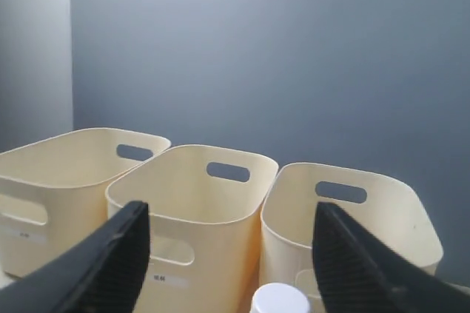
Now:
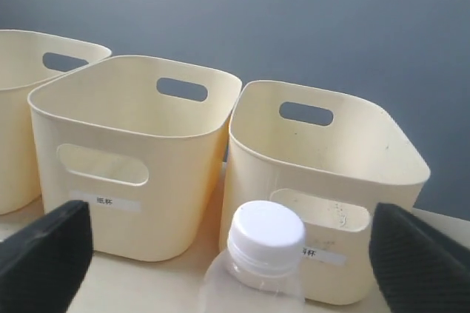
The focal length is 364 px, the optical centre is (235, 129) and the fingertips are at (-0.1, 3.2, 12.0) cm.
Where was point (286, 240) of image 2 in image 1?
out of view
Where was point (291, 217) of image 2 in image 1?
[299, 297]
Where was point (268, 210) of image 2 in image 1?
[281, 291]
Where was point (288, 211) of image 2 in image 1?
[297, 293]
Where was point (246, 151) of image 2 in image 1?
[274, 236]
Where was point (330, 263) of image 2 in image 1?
out of view
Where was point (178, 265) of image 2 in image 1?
out of view
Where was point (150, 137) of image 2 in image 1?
[195, 224]
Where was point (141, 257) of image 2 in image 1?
out of view
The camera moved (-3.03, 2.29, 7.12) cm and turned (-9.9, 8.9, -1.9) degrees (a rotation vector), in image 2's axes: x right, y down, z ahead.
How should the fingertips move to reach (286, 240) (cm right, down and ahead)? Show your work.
Same point in image 1: out of view, so can't triangulate
Estimated depth ≈ 18.0 cm
Right of the camera = (x - centre x) × depth / focal length = (286 - 235) × 18.0 / 364 = 2.5 cm
Down from the camera = (y - centre y) × depth / focal length = (240 - 129) × 18.0 / 364 = 5.5 cm
From the fingertips = (right, down, depth) - fingertips = (2.5, 5.5, 18.0) - (-0.1, 3.2, 12.0) = (2.6, 2.3, 6.0) cm
Between the fingers? no
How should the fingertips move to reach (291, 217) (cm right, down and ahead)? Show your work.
Same point in image 1: (299, 297)
Lens distortion: small
Without the rotation = (299, 297) rotated by (9.9, -8.9, 1.9) degrees = (235, 225)
Parallax in x = 235 - 291 = -56 px
Pixels from centre = 235 - 235 = 0 px
Depth = (focal length × move right - pixels from centre × move ahead) / parallax = (364 × (-3.03) - 0 × 7.12) / (-56) = (-1102.92 - 0) / (-56) = -1102.92 / (-56) = 19.7 cm
Right of the camera = (x - centre x) × depth / focal length = (291 - 235) × 19.7 / 364 = 3.0 cm
Down from the camera = (y - centre y) × depth / focal length = (217 - 129) × 19.7 / 364 = 4.8 cm
From the fingertips = (right, down, depth) - fingertips = (3.0, 4.8, 19.7) - (-0.1, 3.2, 12.0) = (3.1, 1.6, 7.7) cm
Between the fingers? no
